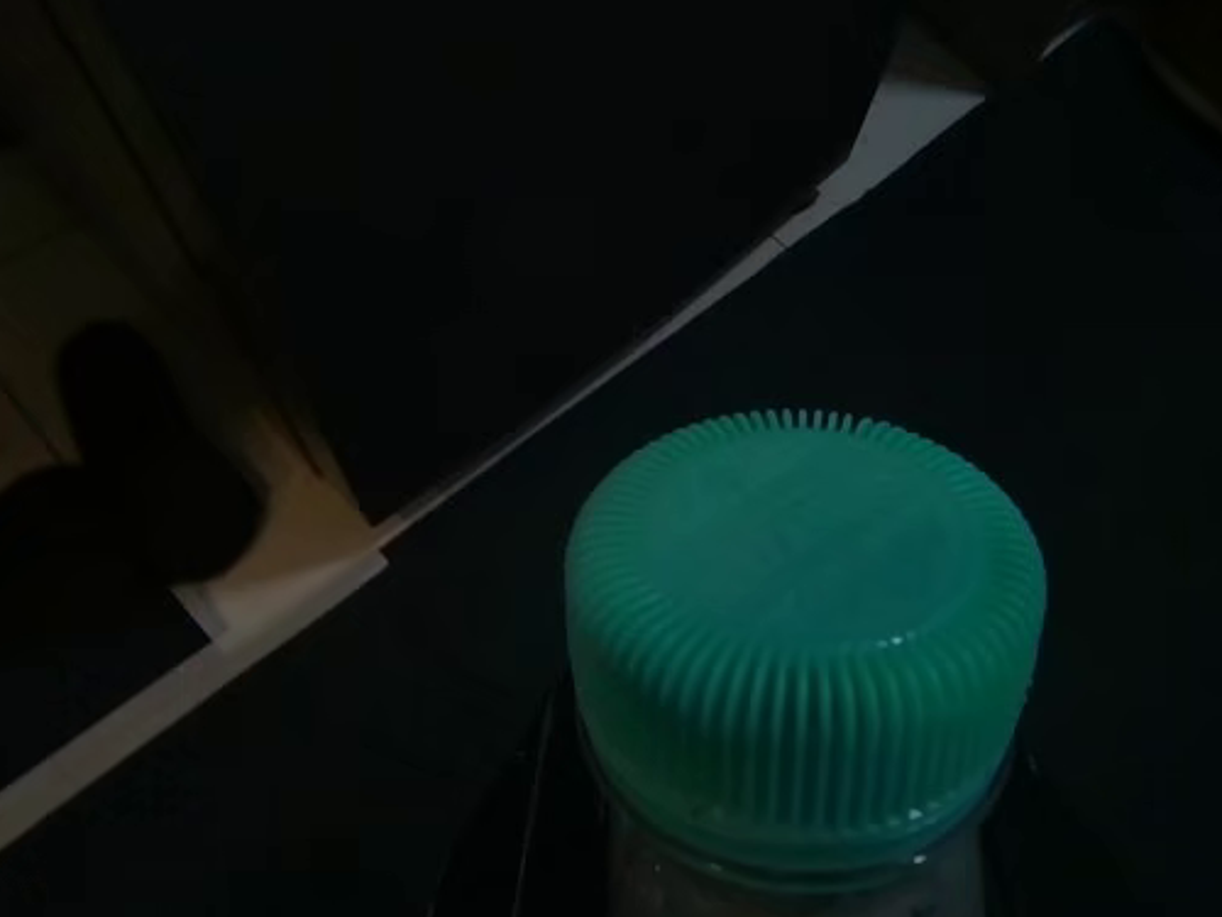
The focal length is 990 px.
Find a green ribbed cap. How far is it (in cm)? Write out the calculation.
Pixel: (810, 592)
Endpoints: (569, 600), (1028, 685)
Span in pixels = sqrt((1028 - 569)**2 + (685 - 600)**2) = 467 px
Actual span ~ 3.2 cm
Depth = focal length * actual span / span in pixels = 990 * 3.2 / 467 = 6.8 cm
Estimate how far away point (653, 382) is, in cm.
64.1
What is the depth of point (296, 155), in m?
0.31
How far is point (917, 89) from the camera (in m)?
0.79
